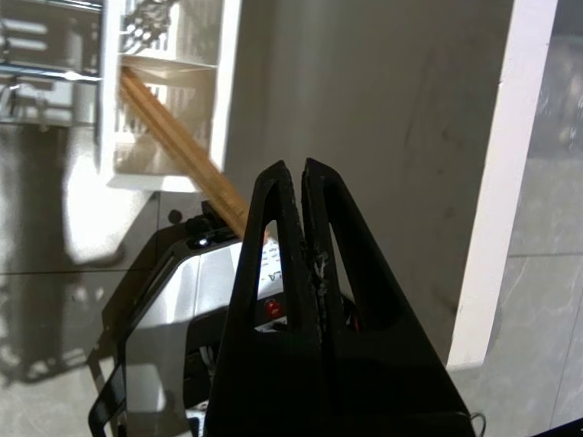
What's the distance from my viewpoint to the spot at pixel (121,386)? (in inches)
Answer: 27.5
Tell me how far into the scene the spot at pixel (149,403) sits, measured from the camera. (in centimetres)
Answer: 69.9
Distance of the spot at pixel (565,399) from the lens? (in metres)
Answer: 1.512
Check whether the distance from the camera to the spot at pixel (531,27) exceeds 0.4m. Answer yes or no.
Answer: no
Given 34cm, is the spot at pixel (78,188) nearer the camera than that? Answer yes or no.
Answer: no
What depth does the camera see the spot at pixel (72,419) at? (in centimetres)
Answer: 89.9
